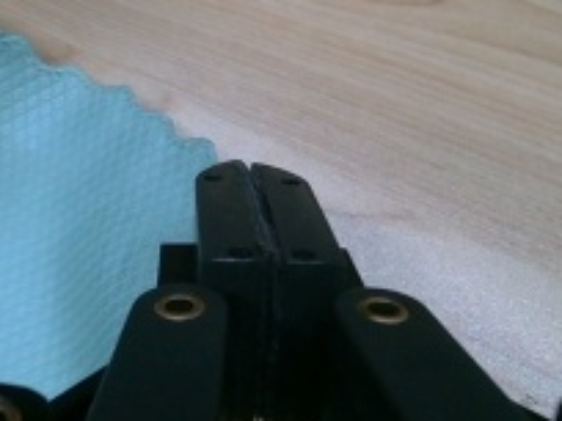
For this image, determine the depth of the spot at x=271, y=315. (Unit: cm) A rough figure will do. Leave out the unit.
8
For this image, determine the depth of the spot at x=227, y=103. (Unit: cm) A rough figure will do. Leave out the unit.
15
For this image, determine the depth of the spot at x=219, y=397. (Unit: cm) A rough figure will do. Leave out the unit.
6
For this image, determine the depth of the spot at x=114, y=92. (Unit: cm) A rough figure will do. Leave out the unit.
15
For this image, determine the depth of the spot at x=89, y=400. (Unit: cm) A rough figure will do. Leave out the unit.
6
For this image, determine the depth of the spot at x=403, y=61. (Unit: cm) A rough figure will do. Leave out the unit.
16
